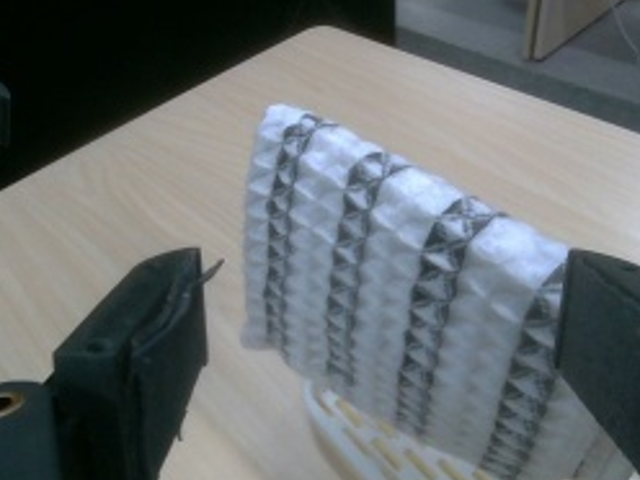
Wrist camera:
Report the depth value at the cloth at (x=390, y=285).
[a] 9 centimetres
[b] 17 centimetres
b
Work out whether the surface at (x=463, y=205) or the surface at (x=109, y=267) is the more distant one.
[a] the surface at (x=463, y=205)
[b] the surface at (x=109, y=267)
b
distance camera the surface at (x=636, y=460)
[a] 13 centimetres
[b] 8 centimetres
b
